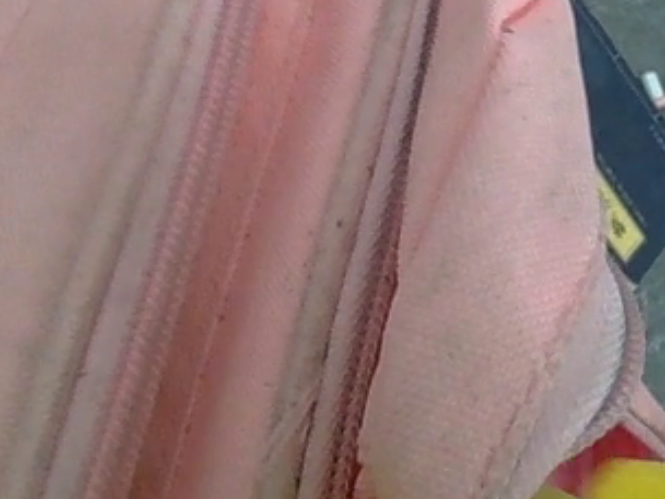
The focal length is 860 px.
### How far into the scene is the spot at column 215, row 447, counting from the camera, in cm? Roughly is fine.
10

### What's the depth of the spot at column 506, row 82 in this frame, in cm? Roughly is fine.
8

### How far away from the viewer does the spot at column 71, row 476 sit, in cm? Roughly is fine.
10

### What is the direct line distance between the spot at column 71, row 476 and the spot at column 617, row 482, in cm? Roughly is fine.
17

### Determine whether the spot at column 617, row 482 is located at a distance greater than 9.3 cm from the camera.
yes

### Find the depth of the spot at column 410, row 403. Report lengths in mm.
77

